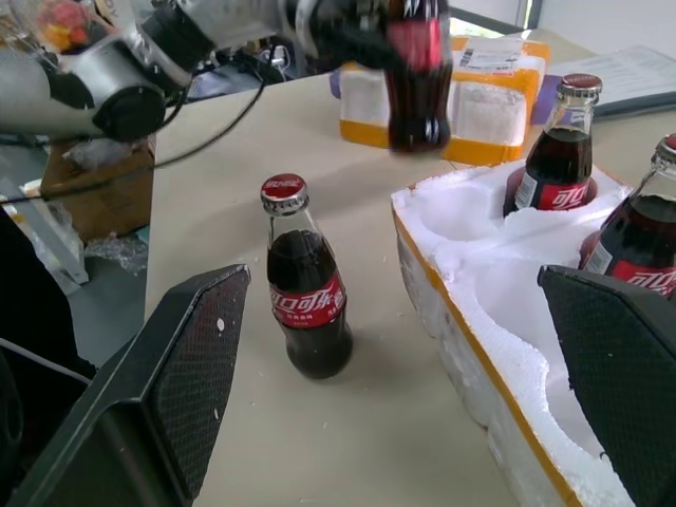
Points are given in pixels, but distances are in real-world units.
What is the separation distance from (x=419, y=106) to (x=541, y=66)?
320mm

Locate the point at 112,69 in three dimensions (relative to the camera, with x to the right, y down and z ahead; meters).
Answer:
(-0.187, -0.156, 0.350)

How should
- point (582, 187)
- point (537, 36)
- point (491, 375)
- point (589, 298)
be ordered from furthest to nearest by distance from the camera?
point (537, 36), point (582, 187), point (491, 375), point (589, 298)

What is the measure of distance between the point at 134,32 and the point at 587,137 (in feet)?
1.232

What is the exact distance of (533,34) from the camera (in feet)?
2.779

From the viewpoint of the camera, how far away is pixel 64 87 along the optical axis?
13.32 inches

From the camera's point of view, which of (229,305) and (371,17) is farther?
(371,17)

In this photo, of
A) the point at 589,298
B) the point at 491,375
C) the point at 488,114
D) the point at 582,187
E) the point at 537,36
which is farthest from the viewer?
the point at 537,36

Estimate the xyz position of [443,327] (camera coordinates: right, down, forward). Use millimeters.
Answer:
(77, 52, 290)

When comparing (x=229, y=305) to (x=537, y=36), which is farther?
(x=537, y=36)

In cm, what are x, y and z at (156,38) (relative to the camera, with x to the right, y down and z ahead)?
(-14.8, -18.0, 34.7)

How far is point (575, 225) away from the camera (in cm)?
28.1

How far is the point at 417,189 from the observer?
0.333 metres

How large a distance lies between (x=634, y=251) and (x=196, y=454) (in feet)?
0.882

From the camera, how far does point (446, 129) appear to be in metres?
0.298

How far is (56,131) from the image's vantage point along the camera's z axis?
350 mm

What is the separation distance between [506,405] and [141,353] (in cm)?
20.0

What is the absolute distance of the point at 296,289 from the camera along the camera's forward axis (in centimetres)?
27.8

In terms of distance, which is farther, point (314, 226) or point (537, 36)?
point (537, 36)

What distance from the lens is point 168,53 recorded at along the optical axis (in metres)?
0.353

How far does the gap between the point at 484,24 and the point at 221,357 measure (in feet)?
3.716

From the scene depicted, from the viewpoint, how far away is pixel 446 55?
0.257 meters

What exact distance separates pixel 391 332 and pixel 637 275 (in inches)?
6.95
